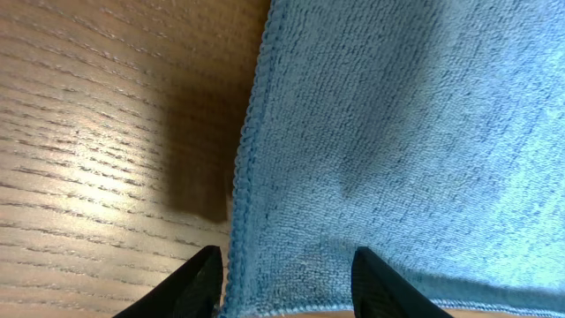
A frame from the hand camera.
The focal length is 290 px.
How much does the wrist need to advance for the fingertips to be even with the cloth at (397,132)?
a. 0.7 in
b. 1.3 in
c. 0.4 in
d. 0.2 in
b. 1.3 in
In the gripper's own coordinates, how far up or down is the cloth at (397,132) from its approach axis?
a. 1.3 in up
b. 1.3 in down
a. 1.3 in up
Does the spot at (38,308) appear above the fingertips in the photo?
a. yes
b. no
b. no
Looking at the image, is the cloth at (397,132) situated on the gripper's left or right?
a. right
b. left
a. right
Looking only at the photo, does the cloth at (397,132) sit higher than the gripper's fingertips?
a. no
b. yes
b. yes
